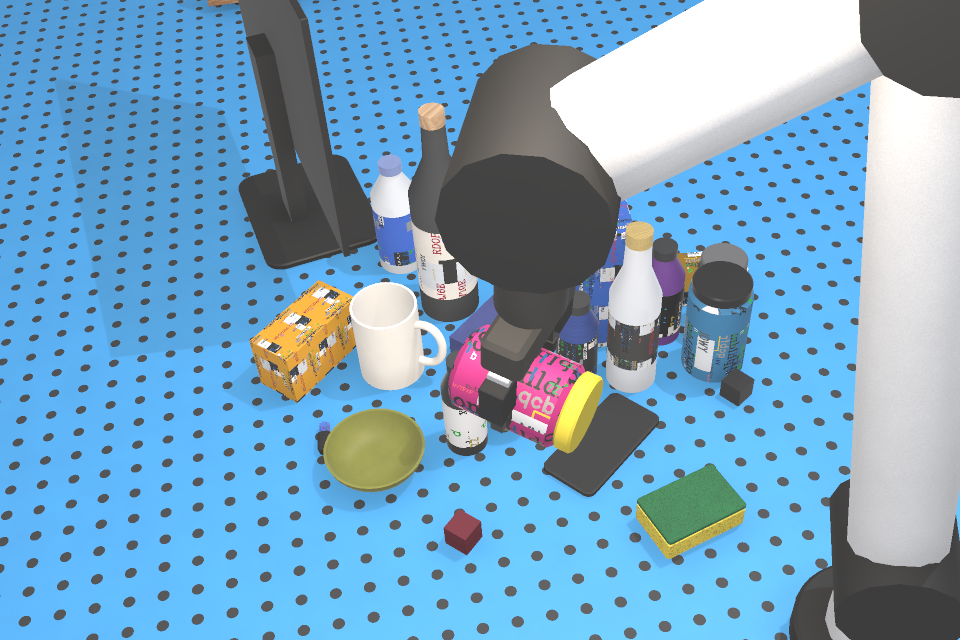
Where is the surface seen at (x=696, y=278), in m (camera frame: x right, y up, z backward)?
(0.247, 0.047, -1.254)

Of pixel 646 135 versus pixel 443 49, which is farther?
pixel 443 49

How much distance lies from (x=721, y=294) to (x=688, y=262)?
0.212 metres

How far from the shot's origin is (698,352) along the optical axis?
50.96 inches

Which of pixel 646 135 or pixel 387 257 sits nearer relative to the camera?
pixel 646 135

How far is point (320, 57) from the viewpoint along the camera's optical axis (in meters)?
1.900

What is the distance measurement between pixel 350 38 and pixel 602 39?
17.43 inches

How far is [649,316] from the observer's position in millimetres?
1235

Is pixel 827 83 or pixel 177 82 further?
pixel 177 82

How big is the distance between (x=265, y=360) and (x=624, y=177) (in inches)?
29.93

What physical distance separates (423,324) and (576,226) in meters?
0.656

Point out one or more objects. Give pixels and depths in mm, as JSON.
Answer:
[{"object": "bottle", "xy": [435, 266], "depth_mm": 1357}, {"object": "cube", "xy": [736, 387], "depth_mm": 1284}]

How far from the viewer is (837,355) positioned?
1.347 m

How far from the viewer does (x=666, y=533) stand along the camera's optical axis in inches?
44.86

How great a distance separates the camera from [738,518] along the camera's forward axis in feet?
3.838

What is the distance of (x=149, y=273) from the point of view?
152.3 centimetres

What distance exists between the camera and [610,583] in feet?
3.739

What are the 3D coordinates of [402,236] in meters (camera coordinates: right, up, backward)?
(-0.102, 0.110, -1.448)
